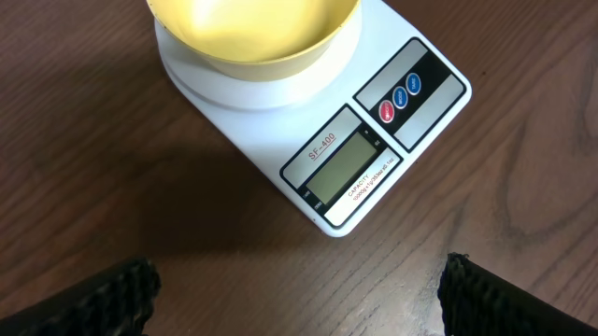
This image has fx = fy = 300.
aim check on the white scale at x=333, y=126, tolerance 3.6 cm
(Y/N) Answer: Y
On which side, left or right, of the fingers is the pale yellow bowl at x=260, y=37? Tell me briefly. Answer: Left, as far as I can tell.
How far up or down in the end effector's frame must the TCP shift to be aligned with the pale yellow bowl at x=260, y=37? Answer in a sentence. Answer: Shift 6.2 cm up.
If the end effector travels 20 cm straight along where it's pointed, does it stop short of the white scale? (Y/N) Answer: N
